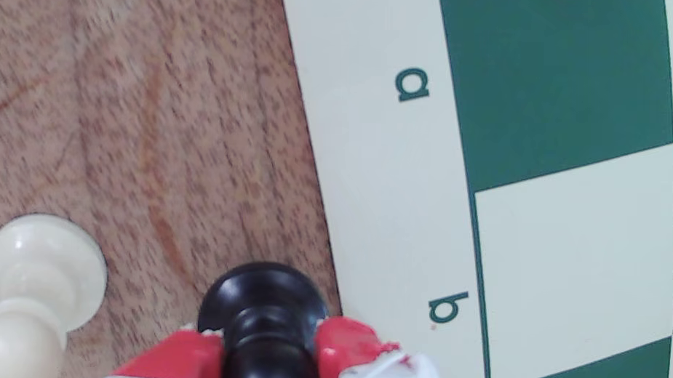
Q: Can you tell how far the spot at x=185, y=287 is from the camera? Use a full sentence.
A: The spot at x=185, y=287 has a depth from the camera of 13.3 cm.
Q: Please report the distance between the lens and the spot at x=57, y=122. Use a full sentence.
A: The range from the camera to the spot at x=57, y=122 is 12.1 cm.
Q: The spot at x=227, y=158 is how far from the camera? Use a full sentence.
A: The spot at x=227, y=158 is at a depth of 12.6 cm.
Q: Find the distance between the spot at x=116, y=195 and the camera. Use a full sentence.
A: The distance from the camera to the spot at x=116, y=195 is 12.6 cm.
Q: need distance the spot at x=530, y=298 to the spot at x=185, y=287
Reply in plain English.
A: Straight-line distance, the spot at x=530, y=298 to the spot at x=185, y=287: 5.5 cm.
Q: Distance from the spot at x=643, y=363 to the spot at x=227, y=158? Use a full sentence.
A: The actual distance between the spot at x=227, y=158 and the spot at x=643, y=363 is close to 8.5 cm.
